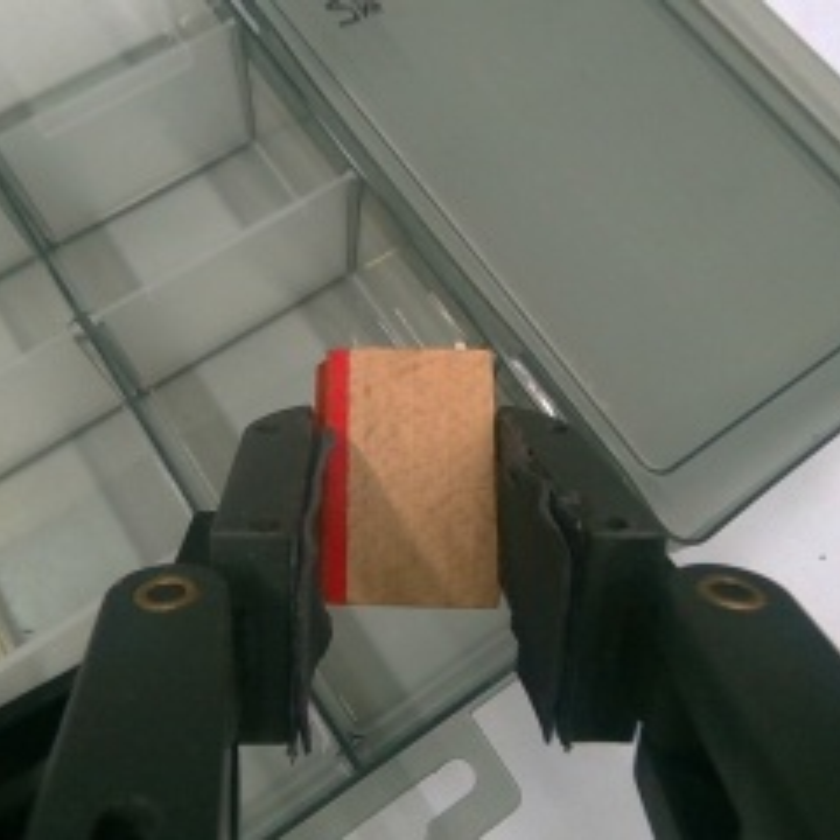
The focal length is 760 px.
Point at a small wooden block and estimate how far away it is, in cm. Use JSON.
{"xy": [400, 397], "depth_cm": 8.8}
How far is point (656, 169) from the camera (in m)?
0.200
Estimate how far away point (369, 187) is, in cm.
16.0
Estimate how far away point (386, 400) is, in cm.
8.8
